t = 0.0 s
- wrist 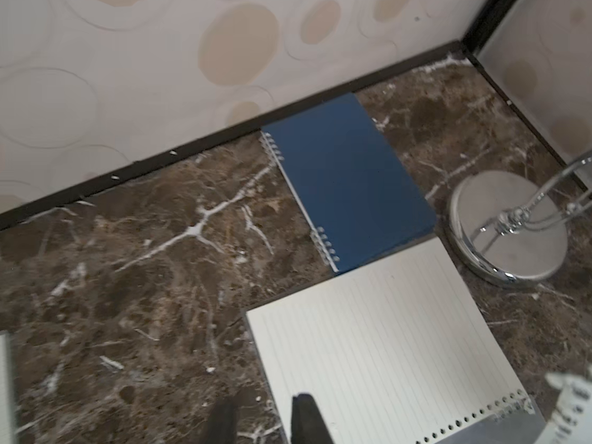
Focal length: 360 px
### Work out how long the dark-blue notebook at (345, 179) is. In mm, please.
approx. 217 millimeters

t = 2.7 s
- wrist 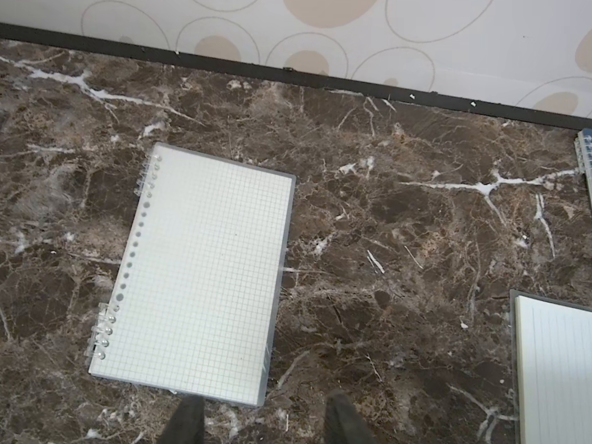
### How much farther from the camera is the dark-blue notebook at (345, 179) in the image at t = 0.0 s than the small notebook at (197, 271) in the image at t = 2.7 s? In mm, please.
127 millimeters

